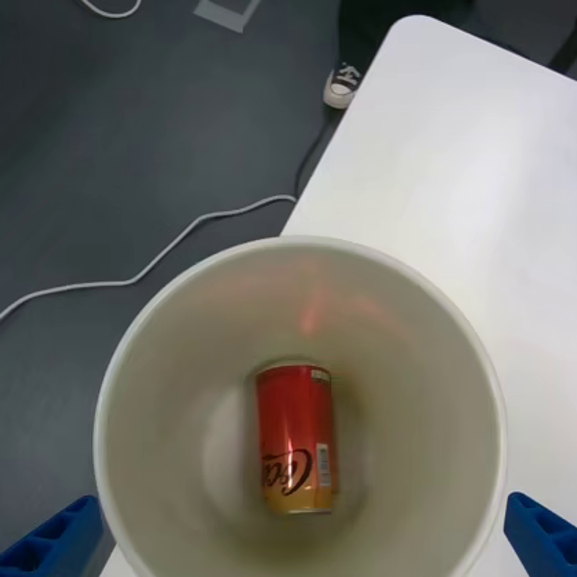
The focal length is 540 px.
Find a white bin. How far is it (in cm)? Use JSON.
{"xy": [129, 492], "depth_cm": 27.5}
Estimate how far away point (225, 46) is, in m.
1.557
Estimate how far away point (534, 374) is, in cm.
54.5
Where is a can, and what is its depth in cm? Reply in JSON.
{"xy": [296, 438], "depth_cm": 42.6}
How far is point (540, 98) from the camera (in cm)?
64.3
